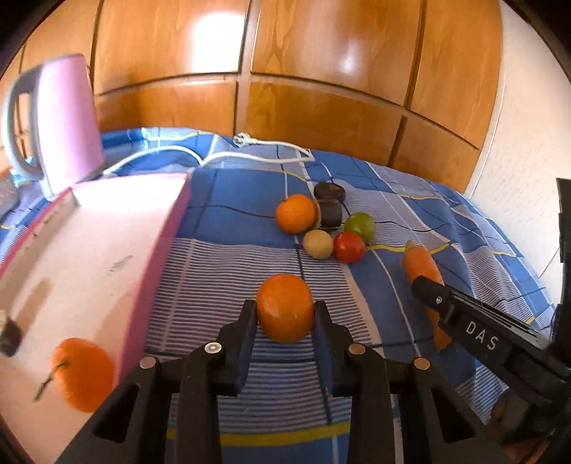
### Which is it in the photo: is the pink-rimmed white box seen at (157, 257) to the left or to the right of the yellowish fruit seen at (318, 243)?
left

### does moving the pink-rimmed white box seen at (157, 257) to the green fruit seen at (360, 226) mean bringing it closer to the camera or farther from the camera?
farther

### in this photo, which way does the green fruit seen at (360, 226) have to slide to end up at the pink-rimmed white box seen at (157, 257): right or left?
left

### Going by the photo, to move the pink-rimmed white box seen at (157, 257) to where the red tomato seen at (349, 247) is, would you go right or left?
right

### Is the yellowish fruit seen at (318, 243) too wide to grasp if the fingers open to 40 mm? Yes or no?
no

